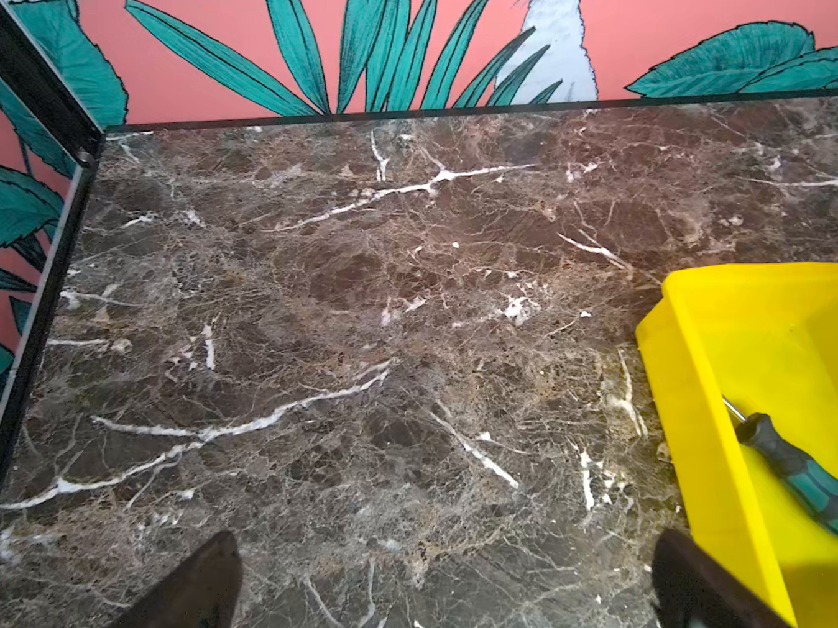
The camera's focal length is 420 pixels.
Q: You're trying to reach the screwdriver @ (835, 505). Move left or right?
A: Looks like right.
Q: Along the approach direction, how far must the gripper still advance to reach the screwdriver @ (835, 505), in m?
A: Something like 0.136 m.
